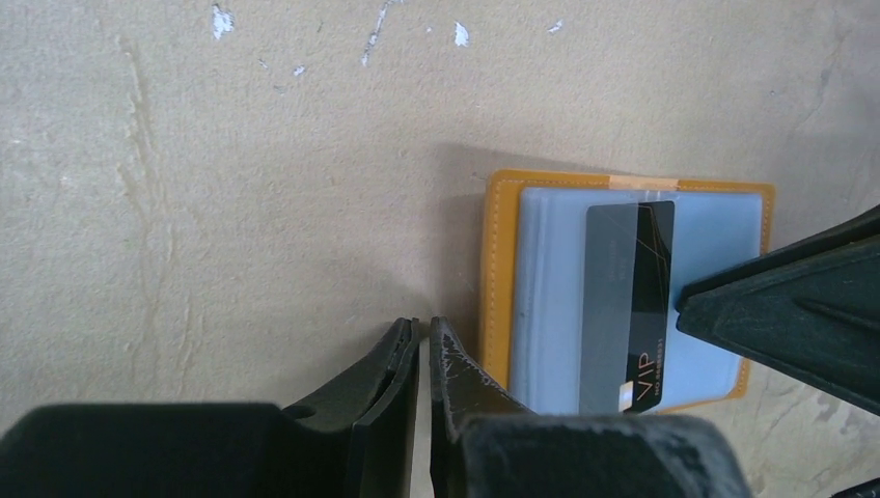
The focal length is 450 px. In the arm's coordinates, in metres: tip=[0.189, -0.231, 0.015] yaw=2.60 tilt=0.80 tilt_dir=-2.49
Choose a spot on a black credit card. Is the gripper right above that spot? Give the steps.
Black credit card: pixel (655, 271)
Spot straight below the gripper: (417, 323)
Offset right in the picture ≈ 0.089 m
Offset up in the picture ≈ 0.016 m
Picture right, in the arm's axes = (cos(yaw), sin(yaw)) = (cos(2.60), sin(2.60)) = (-0.857, 0.516)
Picture up, in the arm's axes = (-sin(yaw), cos(yaw)) = (-0.516, -0.857)
Move = offset right × picture right + offset up × picture up = 0.089 × (-0.857, 0.516) + 0.016 × (-0.516, -0.857) = (-0.085, 0.032) m
New position = tip + move = (0.189, -0.231) + (-0.085, 0.032) = (0.104, -0.199) m
Length of the move = √((-0.085)² + 0.032²) = 0.091 m
Lined up (within 0.02 m)? 0.091 ≥ 0.02, so no
